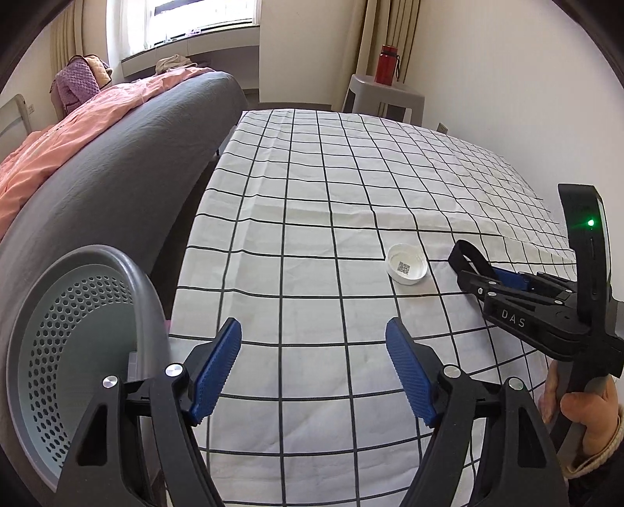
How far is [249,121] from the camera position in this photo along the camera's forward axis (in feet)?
1.14

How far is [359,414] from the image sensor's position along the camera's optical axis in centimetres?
13.4

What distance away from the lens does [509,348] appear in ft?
0.53

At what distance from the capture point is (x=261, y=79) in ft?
4.56

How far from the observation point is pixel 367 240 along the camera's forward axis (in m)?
0.23

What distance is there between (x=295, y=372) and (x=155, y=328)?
101mm

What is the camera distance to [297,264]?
0.660ft

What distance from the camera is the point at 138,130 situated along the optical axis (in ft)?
1.18

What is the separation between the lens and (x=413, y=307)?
186 millimetres

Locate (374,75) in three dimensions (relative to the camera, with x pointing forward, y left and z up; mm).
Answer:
(1191, -410, 1280)

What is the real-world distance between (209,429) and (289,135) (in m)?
0.40

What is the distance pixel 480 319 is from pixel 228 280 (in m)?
0.23

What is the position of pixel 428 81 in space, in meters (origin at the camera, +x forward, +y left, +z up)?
(0.967, -0.668, 1.078)

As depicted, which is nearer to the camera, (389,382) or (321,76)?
(389,382)

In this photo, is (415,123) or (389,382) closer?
(389,382)

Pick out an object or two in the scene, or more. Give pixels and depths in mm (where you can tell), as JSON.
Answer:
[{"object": "band", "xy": [462, 254]}, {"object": "pink duvet", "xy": [78, 129]}, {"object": "cap", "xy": [406, 267], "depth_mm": 209}, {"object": "grey bed", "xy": [137, 156], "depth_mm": 358}, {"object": "stool", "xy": [382, 98], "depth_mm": 710}, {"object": "red bottle", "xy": [388, 64]}]

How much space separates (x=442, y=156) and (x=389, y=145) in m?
0.11

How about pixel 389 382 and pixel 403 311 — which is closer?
pixel 389 382
